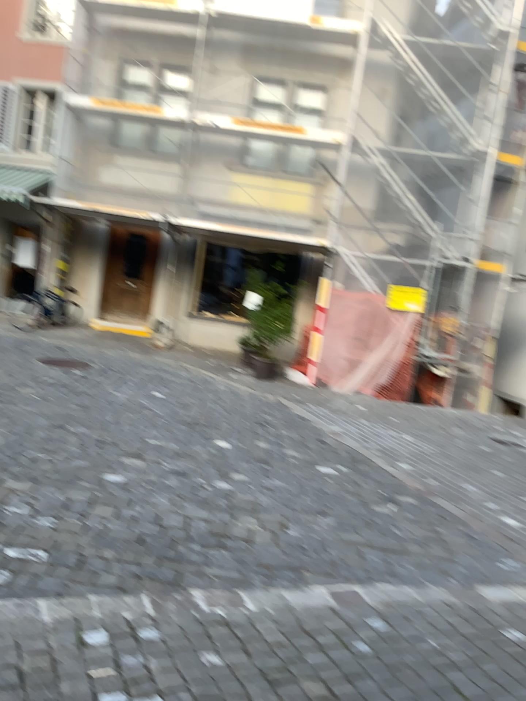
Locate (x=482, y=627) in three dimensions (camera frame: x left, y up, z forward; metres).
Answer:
(-1.10, -1.43, 2.91)

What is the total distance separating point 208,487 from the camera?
4293 mm

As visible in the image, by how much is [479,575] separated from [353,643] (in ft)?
4.41

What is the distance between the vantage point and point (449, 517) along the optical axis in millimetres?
4555

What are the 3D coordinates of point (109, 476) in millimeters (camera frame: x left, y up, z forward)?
(1080, -947, 4117)

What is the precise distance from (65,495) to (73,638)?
1.48m

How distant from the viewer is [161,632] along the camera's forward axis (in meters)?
2.41

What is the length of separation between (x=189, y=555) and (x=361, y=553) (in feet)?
3.69

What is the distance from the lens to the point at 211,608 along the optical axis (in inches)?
105

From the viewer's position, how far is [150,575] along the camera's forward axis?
2.88 m

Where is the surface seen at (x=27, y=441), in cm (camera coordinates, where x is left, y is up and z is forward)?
(184, -77, 456)

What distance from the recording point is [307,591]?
2.99 meters

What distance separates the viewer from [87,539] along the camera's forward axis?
3.13 metres

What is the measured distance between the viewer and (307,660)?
2406mm

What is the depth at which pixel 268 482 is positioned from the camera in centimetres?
467
